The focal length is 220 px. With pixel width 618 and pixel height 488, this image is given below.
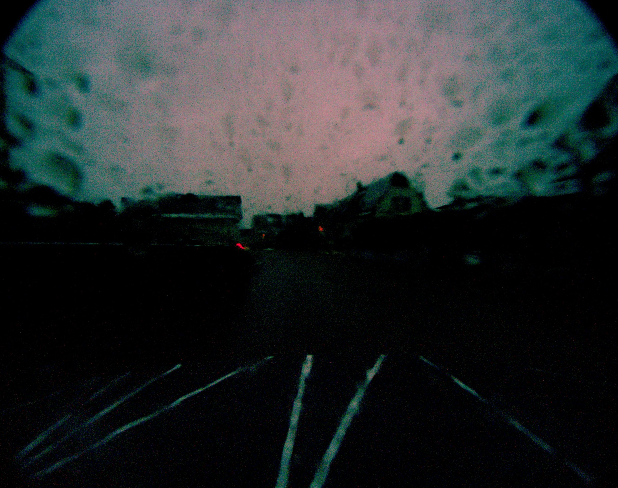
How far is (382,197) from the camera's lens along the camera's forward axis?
2150 centimetres

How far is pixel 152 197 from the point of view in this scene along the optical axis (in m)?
32.2

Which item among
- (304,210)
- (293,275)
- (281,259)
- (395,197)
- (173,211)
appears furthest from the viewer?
(304,210)

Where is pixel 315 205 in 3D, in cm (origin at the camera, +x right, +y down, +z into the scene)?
(145, -1208, 6379)

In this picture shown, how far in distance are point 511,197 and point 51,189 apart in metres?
51.5

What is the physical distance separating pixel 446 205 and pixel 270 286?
4778cm

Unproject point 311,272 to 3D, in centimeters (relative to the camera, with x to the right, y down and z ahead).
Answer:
(5, 151, 1253)

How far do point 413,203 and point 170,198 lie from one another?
34.7 meters

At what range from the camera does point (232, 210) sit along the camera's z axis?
32.9m

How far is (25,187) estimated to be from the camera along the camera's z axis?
8054 mm

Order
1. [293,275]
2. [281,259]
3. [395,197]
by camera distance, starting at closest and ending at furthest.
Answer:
[293,275], [395,197], [281,259]

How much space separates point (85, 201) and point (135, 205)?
86.4 feet

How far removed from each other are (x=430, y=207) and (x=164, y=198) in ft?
118

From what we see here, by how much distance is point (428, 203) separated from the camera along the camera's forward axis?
22023 millimetres

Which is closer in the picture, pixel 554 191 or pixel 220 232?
pixel 554 191

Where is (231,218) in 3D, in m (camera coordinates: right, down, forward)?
(-11.49, -4.10, 31.62)

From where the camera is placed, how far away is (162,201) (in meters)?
31.7

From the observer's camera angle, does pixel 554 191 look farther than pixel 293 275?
No

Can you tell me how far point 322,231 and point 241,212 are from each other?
14.5 metres

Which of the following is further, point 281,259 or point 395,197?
point 281,259

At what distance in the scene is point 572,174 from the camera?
7638mm

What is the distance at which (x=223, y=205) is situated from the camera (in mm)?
33626

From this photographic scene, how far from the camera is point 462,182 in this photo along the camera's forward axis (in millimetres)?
25228
